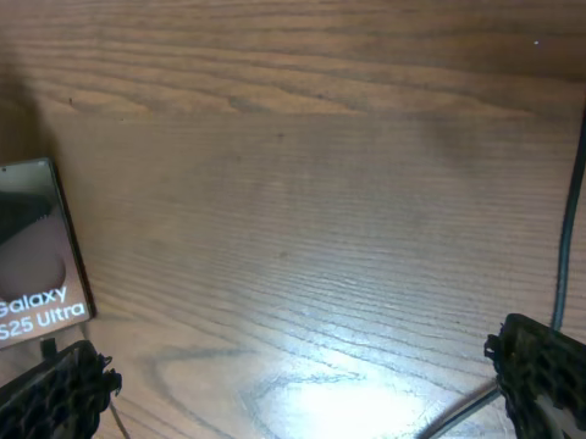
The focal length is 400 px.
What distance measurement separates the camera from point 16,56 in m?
0.395

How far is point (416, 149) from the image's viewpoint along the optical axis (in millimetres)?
255

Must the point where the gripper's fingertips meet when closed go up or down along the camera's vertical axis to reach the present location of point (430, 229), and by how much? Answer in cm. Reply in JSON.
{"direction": "up", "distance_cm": 2.8}

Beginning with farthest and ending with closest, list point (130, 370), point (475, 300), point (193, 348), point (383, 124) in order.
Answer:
point (130, 370)
point (193, 348)
point (383, 124)
point (475, 300)

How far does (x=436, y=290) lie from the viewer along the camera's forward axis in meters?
0.250

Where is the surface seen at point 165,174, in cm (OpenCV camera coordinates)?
(-10.6, -3.7, 32.6)

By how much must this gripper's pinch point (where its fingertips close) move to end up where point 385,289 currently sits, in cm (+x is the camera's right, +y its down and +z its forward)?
(6.2, 1.2, 16.7)

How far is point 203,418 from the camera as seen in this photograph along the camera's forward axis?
0.312 m

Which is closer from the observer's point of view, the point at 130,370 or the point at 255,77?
the point at 255,77

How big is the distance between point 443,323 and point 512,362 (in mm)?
173

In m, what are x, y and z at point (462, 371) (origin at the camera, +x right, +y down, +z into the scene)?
(0.104, 0.094, 0.245)

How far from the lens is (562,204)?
0.743 feet

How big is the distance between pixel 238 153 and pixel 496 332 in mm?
211

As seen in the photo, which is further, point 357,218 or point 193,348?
point 193,348

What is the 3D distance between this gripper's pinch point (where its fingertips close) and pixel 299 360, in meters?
0.200

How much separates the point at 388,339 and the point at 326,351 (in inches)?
1.75

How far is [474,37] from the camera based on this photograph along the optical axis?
243 millimetres

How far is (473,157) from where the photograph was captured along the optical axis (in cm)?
24.3

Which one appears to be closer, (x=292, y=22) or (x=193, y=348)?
(x=292, y=22)

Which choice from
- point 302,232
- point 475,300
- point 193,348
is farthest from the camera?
point 193,348

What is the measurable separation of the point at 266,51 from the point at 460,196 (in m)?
0.172

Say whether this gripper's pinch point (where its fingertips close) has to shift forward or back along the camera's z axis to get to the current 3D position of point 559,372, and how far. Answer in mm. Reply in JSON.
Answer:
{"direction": "back", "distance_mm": 22}

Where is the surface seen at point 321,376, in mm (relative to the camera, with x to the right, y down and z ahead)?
(20, 110, 277)

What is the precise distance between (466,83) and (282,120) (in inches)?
4.86

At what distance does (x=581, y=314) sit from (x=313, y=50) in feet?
0.769

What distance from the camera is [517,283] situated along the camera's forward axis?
0.769 feet

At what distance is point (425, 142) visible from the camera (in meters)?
0.253
